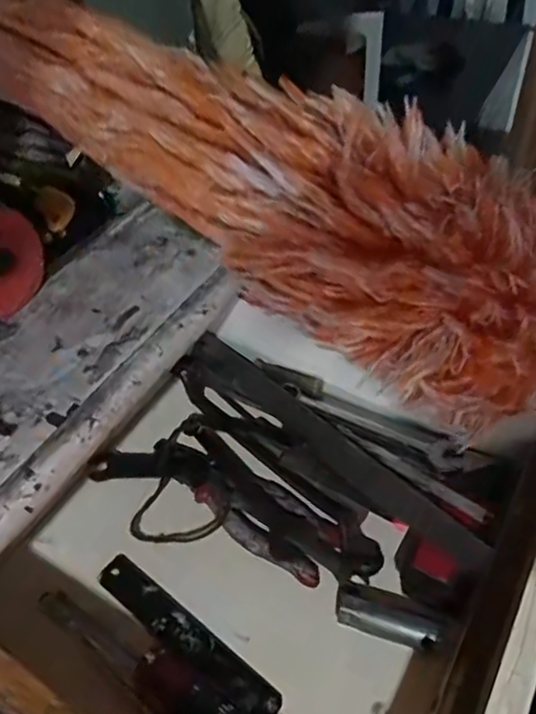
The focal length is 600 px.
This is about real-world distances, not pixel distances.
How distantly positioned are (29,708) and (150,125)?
0.303 meters

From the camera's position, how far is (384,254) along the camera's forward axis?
28.5cm

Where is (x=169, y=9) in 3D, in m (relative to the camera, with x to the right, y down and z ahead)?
(-0.093, -0.329, 0.566)

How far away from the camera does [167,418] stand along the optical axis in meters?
0.535

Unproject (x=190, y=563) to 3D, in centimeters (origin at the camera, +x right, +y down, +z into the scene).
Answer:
(-5.8, 15.4, 44.7)

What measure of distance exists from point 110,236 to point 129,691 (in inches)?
13.37

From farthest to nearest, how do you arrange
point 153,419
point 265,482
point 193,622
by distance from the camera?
point 153,419
point 265,482
point 193,622

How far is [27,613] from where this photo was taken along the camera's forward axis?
0.408 metres

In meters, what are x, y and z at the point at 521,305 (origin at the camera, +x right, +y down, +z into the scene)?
(0.115, -0.024, 0.271)

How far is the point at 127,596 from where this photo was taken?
43.3 centimetres

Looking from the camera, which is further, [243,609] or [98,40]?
[243,609]

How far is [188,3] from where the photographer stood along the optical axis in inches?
23.27

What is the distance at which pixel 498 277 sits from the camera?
26.8 centimetres

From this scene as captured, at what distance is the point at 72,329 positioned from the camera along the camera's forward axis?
1.428ft

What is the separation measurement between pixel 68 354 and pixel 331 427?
210 millimetres

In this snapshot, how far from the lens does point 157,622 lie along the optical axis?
0.418 m

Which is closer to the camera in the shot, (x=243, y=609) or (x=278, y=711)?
(x=278, y=711)

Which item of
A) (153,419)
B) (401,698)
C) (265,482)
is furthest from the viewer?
(153,419)

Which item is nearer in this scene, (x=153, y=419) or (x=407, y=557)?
(x=407, y=557)

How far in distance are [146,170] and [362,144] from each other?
10.7cm

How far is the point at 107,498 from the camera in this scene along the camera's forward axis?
48.3cm

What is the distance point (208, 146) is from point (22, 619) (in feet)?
1.090

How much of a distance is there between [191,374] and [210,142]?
0.310 metres
